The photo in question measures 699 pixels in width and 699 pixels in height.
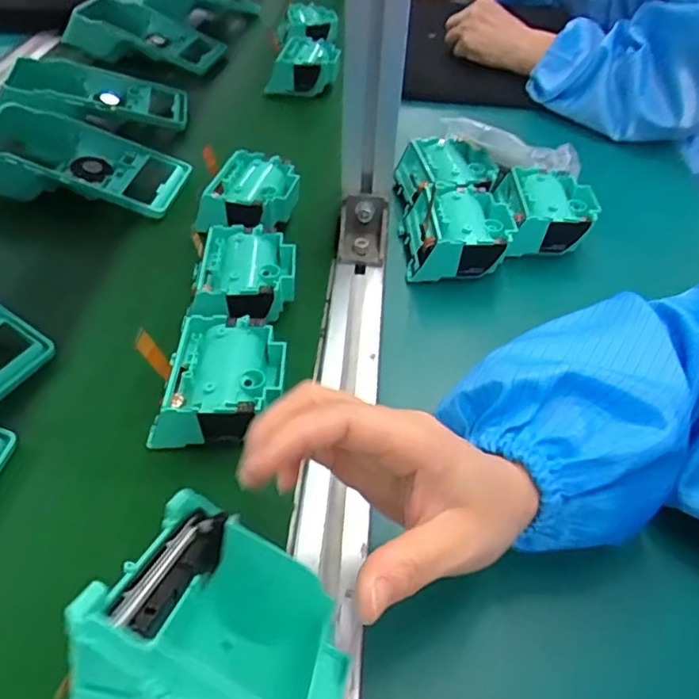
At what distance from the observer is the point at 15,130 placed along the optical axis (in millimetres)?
528

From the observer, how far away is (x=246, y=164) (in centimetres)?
48.3

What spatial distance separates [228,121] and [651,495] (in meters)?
0.692

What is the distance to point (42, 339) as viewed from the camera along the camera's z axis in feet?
1.243

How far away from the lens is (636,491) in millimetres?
261

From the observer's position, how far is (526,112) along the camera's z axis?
2.085 ft

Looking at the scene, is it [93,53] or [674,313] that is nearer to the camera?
[674,313]

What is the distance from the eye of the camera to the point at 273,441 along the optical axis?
0.616 feet

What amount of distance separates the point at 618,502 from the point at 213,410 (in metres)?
0.205

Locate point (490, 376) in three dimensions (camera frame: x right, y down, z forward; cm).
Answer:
(6.9, 1.3, 27.7)

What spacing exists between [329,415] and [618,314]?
20.3cm

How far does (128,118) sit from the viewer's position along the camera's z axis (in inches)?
23.00

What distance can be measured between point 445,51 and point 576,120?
0.648 ft

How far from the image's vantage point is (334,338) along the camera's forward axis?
396mm

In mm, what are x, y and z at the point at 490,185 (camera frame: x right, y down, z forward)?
(114, -131, 455)

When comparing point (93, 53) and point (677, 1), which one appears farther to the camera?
point (93, 53)

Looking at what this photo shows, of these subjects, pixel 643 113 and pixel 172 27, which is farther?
pixel 172 27

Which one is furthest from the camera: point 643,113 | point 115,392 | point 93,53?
point 93,53

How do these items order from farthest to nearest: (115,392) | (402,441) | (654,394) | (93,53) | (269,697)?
1. (93,53)
2. (115,392)
3. (654,394)
4. (402,441)
5. (269,697)

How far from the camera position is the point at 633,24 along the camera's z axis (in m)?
0.551

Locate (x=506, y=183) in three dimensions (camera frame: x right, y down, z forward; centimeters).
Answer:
(13.3, -14.0, 47.8)

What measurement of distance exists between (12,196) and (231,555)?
1.457ft

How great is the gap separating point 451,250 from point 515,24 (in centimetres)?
40.7
